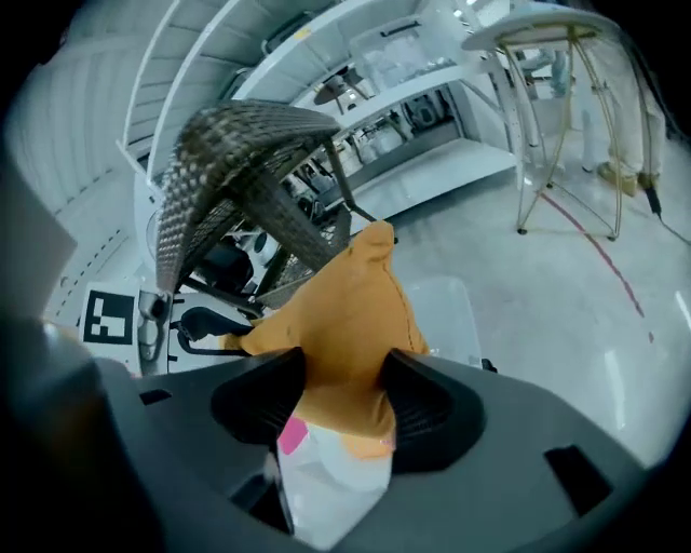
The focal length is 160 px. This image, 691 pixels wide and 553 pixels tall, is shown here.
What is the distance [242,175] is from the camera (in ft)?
0.57

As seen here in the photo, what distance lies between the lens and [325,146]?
532 millimetres

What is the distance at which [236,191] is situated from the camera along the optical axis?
0.599ft

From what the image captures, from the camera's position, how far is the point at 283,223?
0.25 metres
